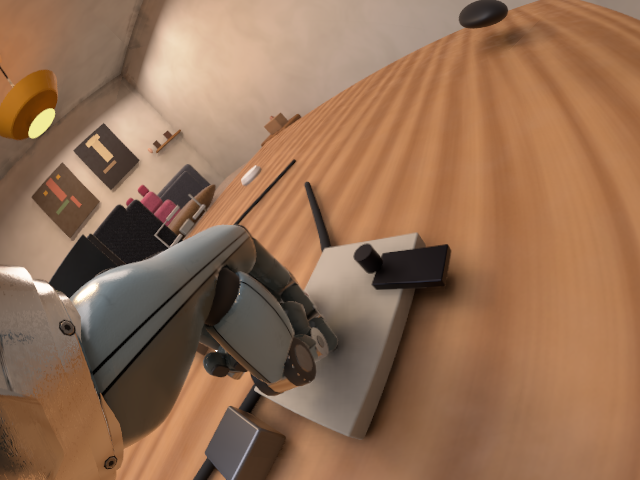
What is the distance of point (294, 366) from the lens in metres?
0.109

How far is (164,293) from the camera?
0.067 metres

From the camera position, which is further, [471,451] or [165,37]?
[165,37]

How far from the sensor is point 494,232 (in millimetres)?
188

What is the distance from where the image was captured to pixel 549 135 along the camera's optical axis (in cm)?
19.9

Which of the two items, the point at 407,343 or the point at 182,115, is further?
the point at 182,115

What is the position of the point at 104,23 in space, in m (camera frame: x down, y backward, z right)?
(-2.288, -1.685, -2.277)

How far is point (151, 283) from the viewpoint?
0.065 m

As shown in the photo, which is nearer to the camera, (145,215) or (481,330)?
(481,330)

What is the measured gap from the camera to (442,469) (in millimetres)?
105

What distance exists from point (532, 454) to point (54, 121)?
4470 mm

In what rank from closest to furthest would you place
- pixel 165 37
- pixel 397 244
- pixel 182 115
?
1. pixel 397 244
2. pixel 165 37
3. pixel 182 115

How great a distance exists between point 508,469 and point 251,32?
9.453 feet

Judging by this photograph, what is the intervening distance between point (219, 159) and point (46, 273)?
2835 mm

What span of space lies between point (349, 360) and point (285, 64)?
2663 mm

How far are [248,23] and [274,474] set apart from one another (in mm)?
2850

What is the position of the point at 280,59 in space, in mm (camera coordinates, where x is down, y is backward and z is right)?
(-1650, -2180, -361)

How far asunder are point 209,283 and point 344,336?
0.423 feet

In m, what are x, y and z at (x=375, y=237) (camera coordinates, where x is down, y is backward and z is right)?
(-0.003, -0.288, 0.058)

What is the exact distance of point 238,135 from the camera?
3200mm

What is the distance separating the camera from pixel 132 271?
0.066 metres

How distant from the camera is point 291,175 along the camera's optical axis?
0.671 metres

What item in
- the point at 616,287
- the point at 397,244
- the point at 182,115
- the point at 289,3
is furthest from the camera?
the point at 182,115
